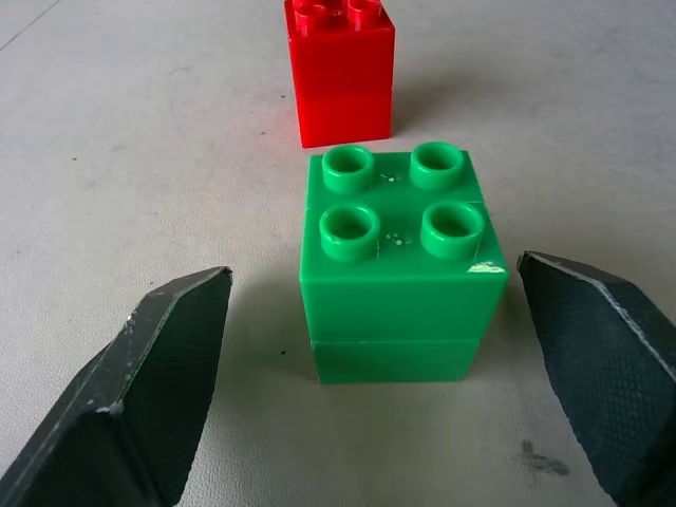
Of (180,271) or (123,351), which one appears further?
(180,271)

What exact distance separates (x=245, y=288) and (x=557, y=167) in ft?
0.33

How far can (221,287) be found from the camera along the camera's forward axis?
3.45 inches

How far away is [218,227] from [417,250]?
72mm

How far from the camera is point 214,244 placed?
0.12 m

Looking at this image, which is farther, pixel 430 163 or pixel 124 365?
pixel 430 163

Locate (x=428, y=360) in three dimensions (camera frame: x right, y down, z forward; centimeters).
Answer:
(1.7, 2.1, 8.1)

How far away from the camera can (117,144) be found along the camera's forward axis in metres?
0.15

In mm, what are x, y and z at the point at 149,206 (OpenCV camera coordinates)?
(-59, -15, 128)

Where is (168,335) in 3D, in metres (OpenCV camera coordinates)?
(-0.028, 0.013, 0.067)

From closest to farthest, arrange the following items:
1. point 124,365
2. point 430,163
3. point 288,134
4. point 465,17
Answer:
point 124,365
point 430,163
point 288,134
point 465,17

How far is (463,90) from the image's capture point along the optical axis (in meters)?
0.16

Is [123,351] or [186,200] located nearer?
[123,351]

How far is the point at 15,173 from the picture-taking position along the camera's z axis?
143mm

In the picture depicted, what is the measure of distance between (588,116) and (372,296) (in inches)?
4.91

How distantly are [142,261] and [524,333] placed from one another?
0.10 metres

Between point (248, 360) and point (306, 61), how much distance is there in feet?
0.28

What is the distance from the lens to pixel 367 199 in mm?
77

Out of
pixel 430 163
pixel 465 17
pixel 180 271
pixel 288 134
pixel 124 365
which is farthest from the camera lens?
pixel 465 17

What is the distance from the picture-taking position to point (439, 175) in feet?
0.25

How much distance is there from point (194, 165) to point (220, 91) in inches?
1.87

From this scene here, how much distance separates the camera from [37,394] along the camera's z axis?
0.09 m

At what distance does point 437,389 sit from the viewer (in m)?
0.09
